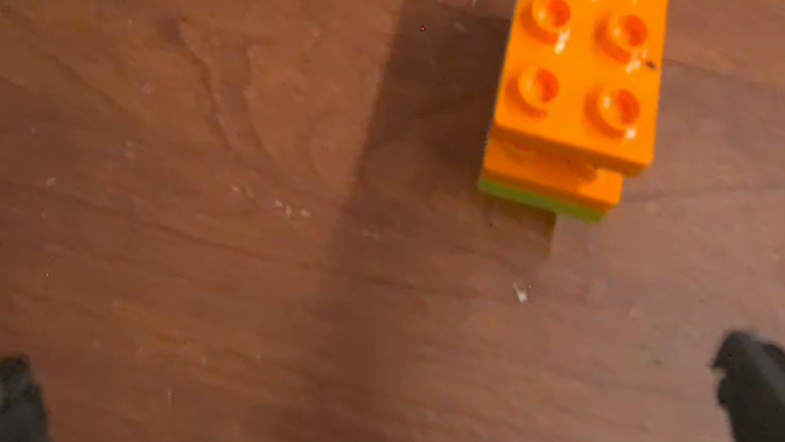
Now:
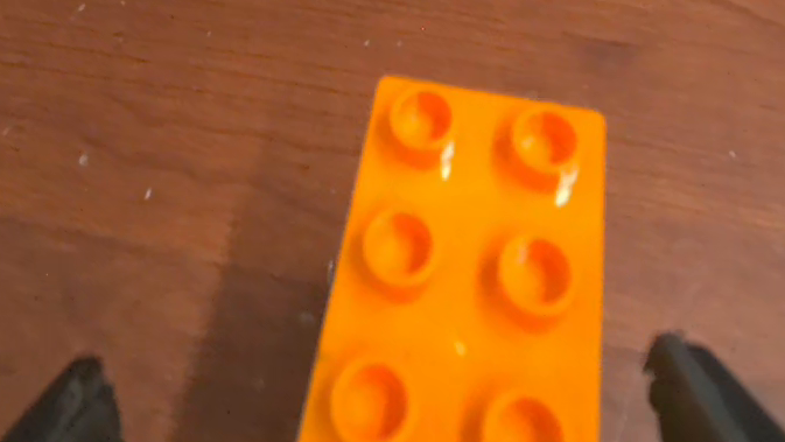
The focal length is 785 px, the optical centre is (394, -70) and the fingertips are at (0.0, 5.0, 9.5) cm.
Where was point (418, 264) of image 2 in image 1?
out of view
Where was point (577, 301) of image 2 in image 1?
out of view
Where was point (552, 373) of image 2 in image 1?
[643, 6]
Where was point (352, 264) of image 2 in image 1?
out of view
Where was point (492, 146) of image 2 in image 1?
out of view
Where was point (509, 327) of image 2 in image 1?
out of view
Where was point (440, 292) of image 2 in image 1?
out of view
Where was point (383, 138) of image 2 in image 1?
out of view
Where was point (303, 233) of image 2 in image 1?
out of view
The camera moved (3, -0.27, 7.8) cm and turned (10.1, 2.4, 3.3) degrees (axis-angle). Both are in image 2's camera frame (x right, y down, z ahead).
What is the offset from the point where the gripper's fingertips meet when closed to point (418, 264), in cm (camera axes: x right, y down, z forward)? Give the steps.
In image 1: out of view, so can't triangulate
Depth ≈ 9.9 cm
Right of the camera ≈ 0.3 cm
Down from the camera ≈ 3.9 cm
From the fingertips = (right, down, depth) - fingertips = (0.3, 3.9, 9.9) - (0.0, 5.0, 9.5) = (0.3, -1.1, 0.4) cm
Between the fingers? maybe
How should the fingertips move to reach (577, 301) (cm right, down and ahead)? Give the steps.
In image 1: out of view, so can't triangulate
Depth ≈ 9.6 cm
Right of the camera ≈ 2.2 cm
Down from the camera ≈ 4.2 cm
From the fingertips = (right, down, depth) - fingertips = (2.2, 4.2, 9.6) - (0.0, 5.0, 9.5) = (2.2, -0.8, 0.1) cm
Between the fingers? maybe
